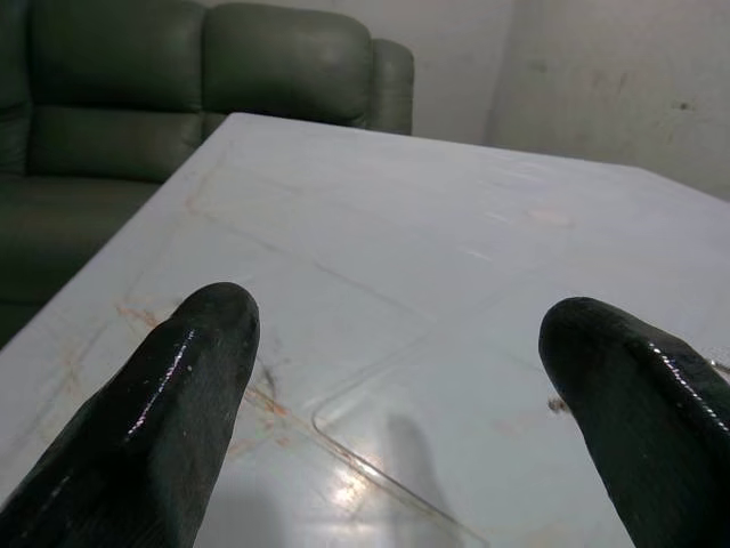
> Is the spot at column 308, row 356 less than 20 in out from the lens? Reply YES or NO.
YES.
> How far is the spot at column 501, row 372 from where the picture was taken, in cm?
23.8 cm.
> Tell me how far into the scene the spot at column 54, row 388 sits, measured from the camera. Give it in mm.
187 mm.
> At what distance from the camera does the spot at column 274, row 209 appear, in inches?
15.9 in.
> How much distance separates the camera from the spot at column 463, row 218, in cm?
45.7 cm.
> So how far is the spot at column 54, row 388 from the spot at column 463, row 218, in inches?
14.3 in.
